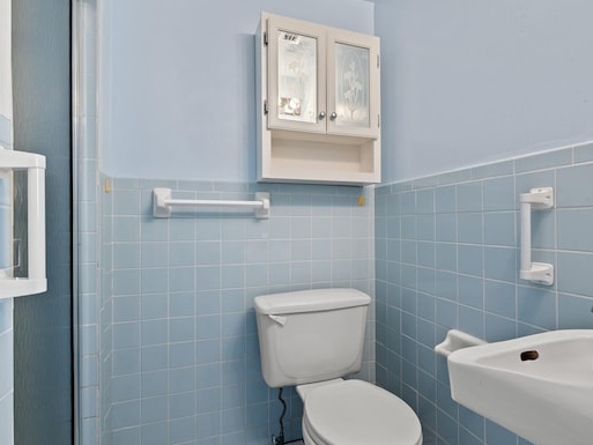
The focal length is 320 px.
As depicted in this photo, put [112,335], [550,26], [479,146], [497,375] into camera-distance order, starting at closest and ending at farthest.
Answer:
1. [497,375]
2. [550,26]
3. [479,146]
4. [112,335]

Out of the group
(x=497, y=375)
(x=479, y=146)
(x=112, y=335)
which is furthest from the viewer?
(x=112, y=335)

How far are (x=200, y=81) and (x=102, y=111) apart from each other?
1.34 feet

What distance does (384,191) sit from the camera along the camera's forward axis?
155cm

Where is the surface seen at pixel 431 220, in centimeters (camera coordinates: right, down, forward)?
(53, -1, 125)

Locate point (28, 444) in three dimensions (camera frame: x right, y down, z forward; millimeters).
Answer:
(-570, 473, 684)

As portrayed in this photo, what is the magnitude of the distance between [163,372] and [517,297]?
52.0 inches

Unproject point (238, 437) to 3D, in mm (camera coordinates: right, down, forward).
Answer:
(-252, 944, 1391)

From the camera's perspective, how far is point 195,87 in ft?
4.58

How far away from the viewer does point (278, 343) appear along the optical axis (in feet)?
4.11

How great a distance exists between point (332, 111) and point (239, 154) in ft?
1.46

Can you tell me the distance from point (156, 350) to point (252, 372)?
42 cm

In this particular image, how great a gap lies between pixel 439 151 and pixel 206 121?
3.19 feet

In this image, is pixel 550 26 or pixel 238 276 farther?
pixel 238 276

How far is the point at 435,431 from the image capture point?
1.20m

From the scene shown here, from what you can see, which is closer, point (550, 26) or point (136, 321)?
point (550, 26)

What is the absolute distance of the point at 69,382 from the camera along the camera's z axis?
1.00 m

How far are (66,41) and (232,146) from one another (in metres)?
0.64

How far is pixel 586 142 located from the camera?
2.54ft

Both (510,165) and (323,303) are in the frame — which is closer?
(510,165)

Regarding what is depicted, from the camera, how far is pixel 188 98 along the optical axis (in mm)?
1386

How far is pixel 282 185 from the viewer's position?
1484mm

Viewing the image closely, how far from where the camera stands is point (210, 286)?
4.54 ft
